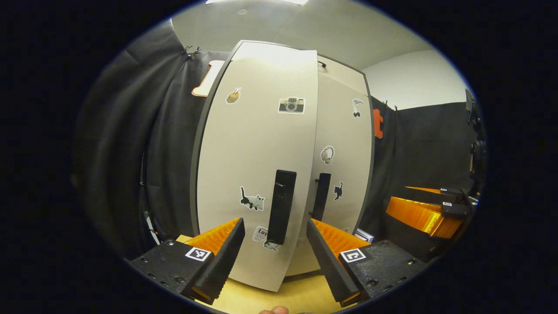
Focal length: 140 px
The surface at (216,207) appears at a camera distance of 26.4cm.
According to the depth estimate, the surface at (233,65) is 29.4cm from the camera.
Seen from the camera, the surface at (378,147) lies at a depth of 79.8cm.
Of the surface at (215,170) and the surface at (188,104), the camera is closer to the surface at (215,170).
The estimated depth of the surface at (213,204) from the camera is 26.5cm.
